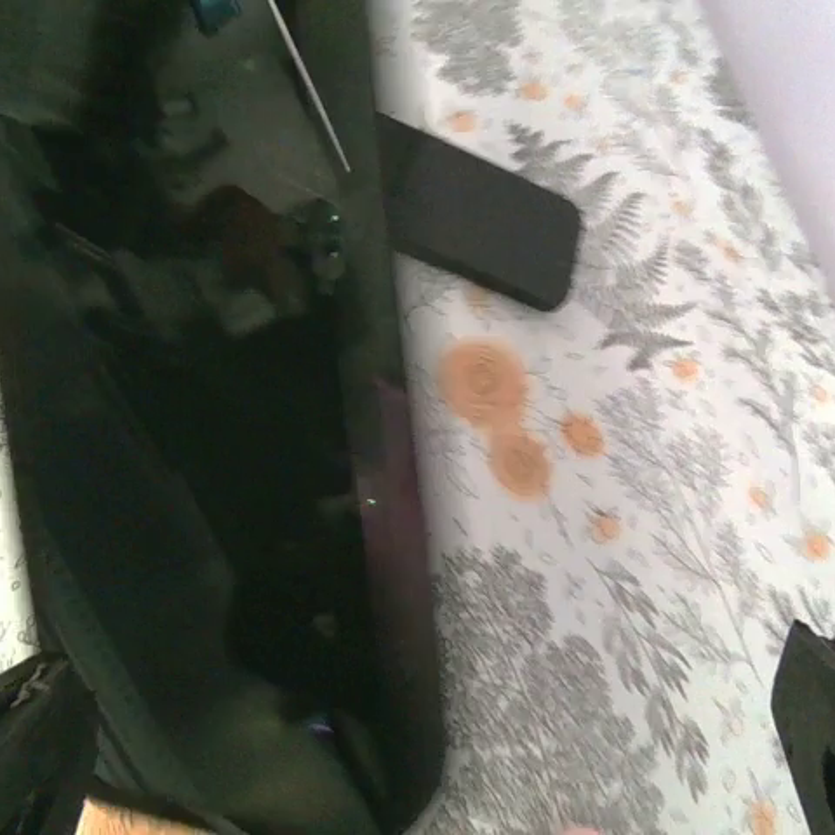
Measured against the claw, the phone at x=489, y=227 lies right.
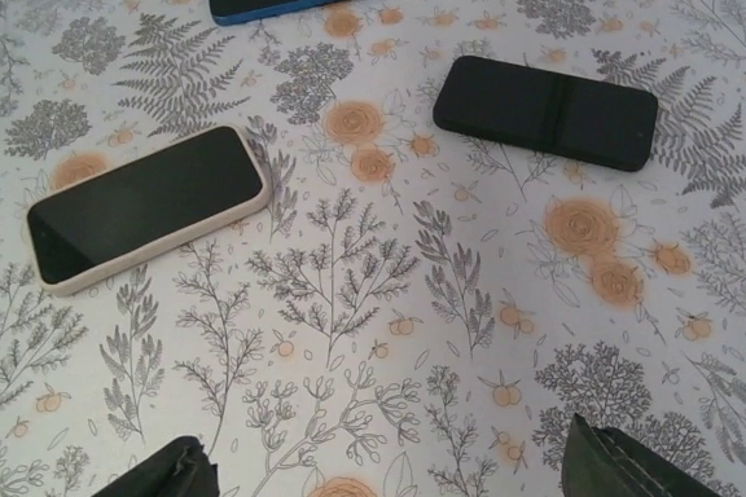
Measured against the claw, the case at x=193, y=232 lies left.
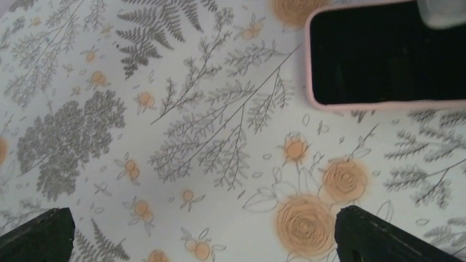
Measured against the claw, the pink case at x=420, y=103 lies right.
